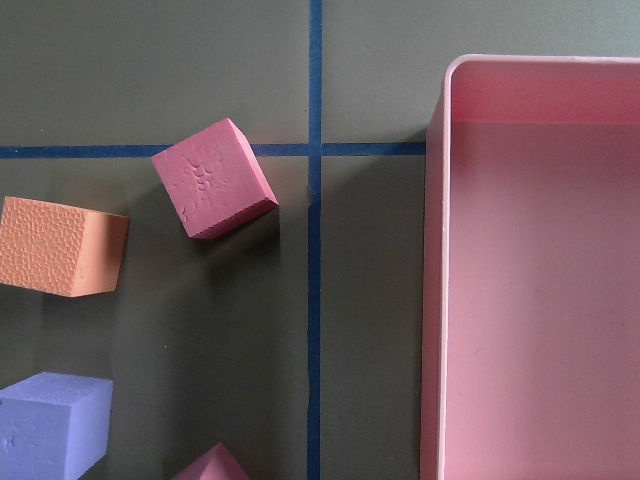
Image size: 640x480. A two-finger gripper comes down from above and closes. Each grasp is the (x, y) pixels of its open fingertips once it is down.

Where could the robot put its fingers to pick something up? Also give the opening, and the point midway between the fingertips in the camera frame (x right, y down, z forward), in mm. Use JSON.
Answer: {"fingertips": [[172, 208], [270, 159]], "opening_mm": 82, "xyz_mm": [-74, -40, 342]}

